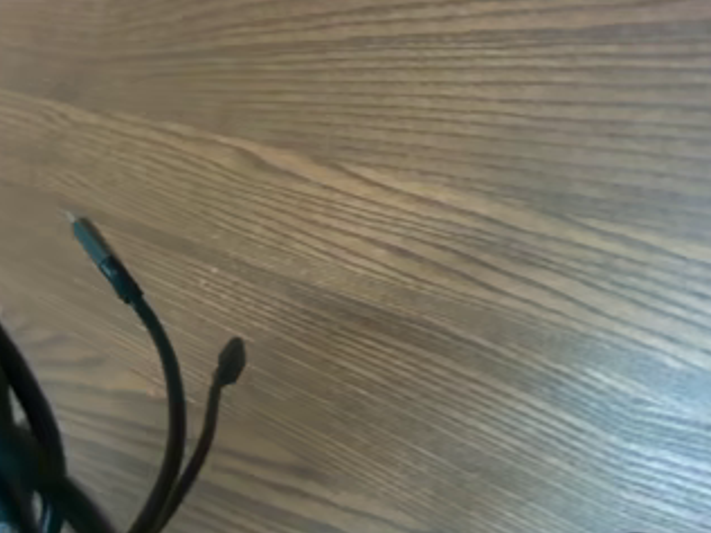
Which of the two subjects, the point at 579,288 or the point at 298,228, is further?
the point at 298,228

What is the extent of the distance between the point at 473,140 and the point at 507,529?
197 millimetres

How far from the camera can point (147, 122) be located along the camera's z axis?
0.520 meters

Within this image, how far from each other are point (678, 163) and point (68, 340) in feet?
1.273

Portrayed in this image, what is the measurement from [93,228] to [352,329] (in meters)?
0.225

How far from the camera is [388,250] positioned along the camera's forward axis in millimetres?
399

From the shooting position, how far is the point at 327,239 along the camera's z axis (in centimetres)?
41.9

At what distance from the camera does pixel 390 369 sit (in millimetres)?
377

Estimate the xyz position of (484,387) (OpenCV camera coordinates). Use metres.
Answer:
(0.062, 0.059, 0.352)

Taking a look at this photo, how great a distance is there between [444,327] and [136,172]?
0.261 m

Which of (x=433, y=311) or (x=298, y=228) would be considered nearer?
(x=433, y=311)

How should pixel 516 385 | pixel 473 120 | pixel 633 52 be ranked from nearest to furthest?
pixel 516 385, pixel 633 52, pixel 473 120

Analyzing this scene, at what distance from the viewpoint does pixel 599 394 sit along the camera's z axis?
0.328m

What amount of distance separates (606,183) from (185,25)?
0.330 m

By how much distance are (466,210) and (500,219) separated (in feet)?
0.063

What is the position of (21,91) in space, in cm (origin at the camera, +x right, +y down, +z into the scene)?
(-28.2, -14.8, 60.7)

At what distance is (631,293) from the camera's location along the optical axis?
1.100 feet

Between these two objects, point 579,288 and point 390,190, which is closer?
point 579,288

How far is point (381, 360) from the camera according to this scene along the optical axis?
381 millimetres

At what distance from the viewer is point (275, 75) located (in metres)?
0.476

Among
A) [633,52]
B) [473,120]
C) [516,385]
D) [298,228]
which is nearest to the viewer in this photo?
[516,385]

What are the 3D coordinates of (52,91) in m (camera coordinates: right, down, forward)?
(-0.246, -0.142, 0.586)

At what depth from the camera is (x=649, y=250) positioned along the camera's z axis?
0.338 m
